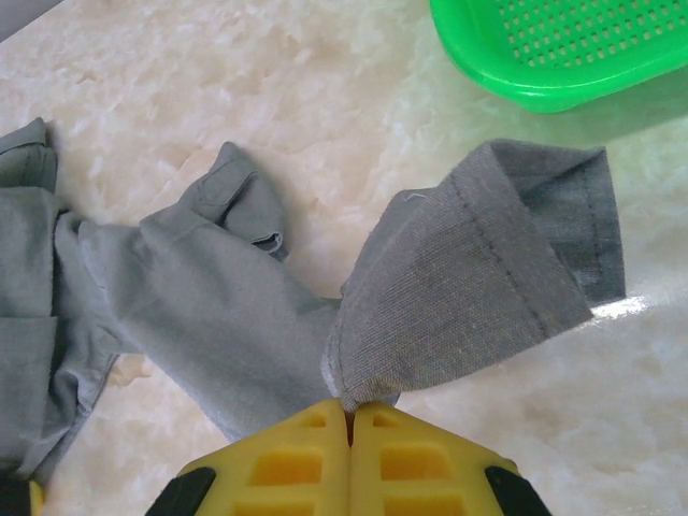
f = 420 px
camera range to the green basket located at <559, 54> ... 28.1cm
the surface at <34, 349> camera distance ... 36.0cm
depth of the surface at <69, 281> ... 39.1cm
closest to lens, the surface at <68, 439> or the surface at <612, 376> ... The surface at <612, 376>
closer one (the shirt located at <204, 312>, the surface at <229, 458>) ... The surface at <229, 458>
